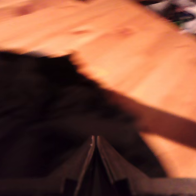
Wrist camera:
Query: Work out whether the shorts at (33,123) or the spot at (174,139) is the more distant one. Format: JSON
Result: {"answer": "spot at (174,139)"}
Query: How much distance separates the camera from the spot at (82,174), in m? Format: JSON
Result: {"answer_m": 0.082}
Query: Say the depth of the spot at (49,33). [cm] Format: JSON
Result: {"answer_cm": 38.5}
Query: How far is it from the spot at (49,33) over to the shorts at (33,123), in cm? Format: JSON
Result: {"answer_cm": 22.0}
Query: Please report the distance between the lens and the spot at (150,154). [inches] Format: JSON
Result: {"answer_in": 10.2}
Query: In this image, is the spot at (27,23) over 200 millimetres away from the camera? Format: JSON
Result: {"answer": true}
